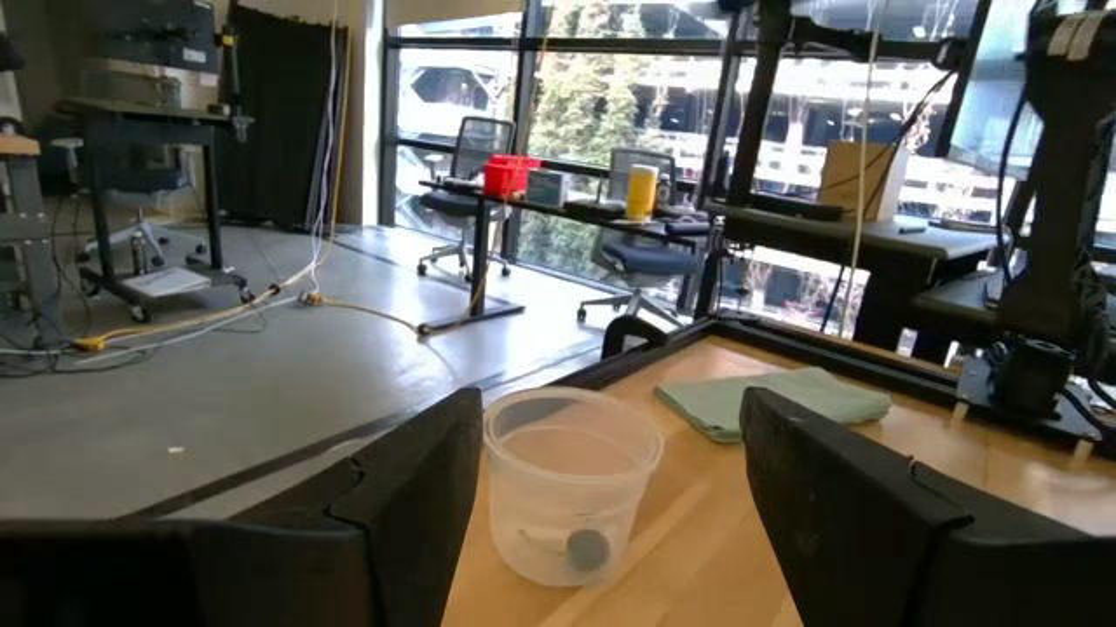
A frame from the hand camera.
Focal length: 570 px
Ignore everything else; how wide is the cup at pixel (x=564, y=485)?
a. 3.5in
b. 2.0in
a
